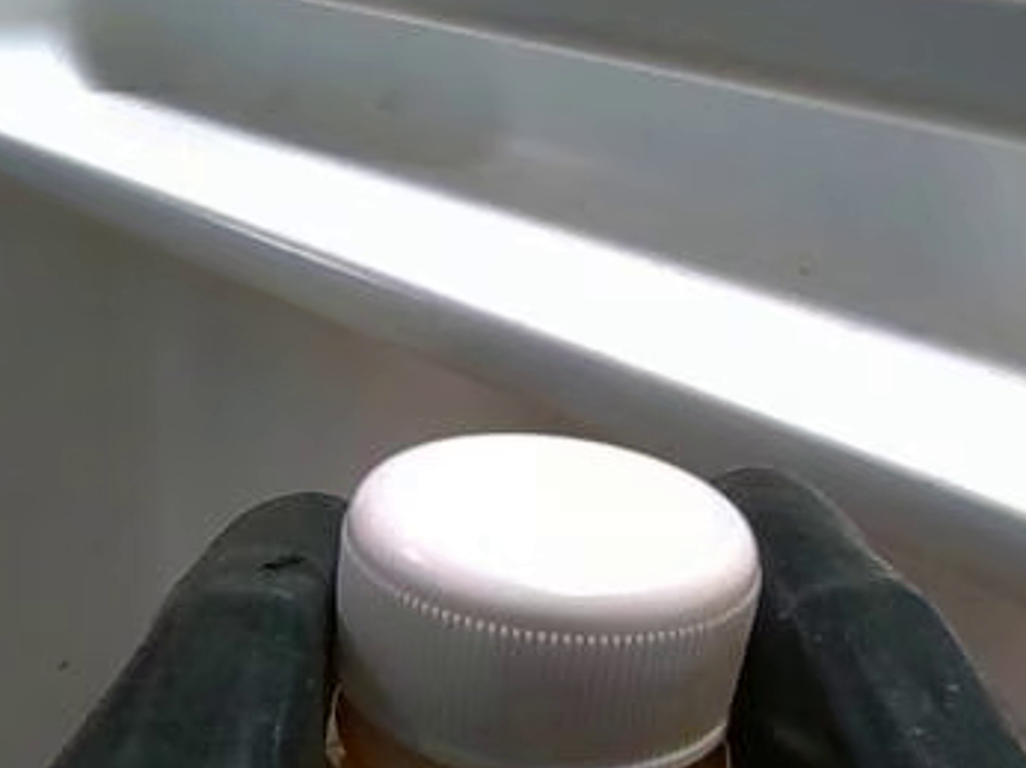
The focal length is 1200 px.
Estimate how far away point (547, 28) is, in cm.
14.0
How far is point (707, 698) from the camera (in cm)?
7.5
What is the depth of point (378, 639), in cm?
7.6
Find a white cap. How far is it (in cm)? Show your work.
Position in the image: (544, 591)
Edges: (339, 585), (745, 638)
Span in the image = √((745 − 339)² + (638 − 585)²) = 409 px
True span ≈ 2.6 cm
Depth = focal length × true span ÷ span in the image = 1200 × 2.6 ÷ 409 = 7.6 cm
